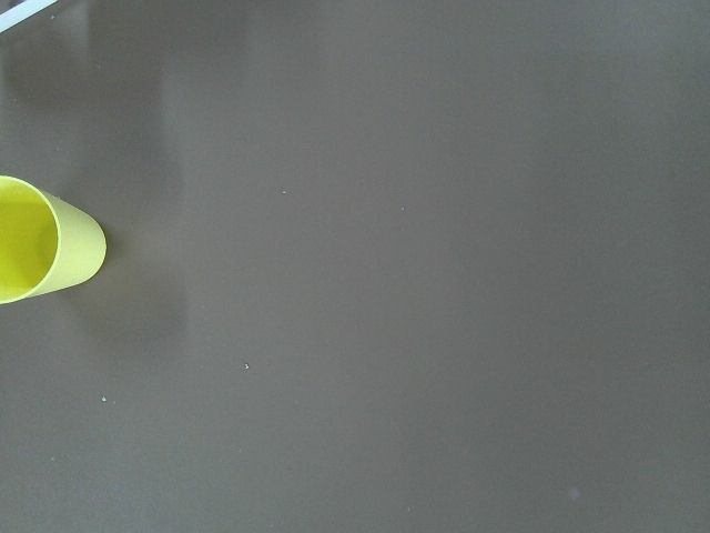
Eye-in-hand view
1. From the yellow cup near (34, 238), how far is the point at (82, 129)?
8.7 cm
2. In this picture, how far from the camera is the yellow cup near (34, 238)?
36.8 cm
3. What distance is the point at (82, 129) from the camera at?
38.2 cm
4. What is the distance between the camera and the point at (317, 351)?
38.3 cm
